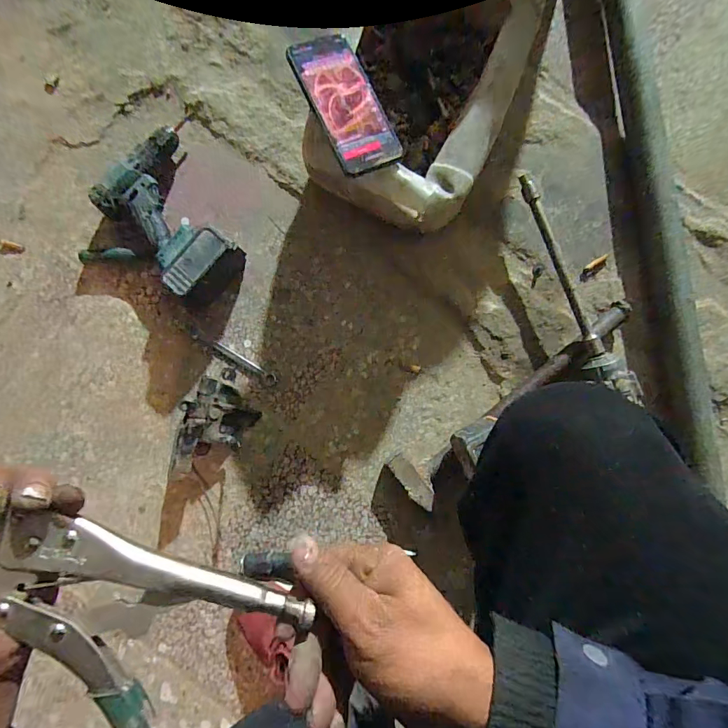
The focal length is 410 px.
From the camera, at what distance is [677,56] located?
0.66 metres

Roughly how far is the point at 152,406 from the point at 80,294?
21.3 cm

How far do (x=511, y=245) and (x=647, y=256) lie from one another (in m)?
0.19

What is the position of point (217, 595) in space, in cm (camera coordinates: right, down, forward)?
(-8.6, 13.6, 24.4)

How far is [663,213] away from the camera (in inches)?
22.52

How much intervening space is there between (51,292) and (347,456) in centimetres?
53.6

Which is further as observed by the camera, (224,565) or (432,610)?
(224,565)

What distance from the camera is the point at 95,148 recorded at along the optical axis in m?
0.66

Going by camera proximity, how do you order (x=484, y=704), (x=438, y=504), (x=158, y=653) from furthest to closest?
(x=158, y=653), (x=438, y=504), (x=484, y=704)

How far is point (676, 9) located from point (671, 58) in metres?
0.08

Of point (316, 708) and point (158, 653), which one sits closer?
point (316, 708)

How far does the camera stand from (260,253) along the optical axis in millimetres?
645

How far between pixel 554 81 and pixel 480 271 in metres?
0.32

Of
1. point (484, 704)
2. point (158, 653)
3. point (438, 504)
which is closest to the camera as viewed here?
point (484, 704)

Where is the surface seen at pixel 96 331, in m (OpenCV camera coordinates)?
(-0.422, -0.051, 0.654)

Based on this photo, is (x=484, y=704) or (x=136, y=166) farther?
(x=136, y=166)

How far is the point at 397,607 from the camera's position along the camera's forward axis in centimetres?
24.2

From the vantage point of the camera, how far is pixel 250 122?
64.5 cm

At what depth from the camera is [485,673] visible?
23.4 cm

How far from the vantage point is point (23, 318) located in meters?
0.66

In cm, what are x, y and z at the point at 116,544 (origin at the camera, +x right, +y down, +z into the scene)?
(-14.1, 10.3, 23.6)

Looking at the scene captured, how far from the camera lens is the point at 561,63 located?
2.123 ft

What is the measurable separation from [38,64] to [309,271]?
54.2 cm
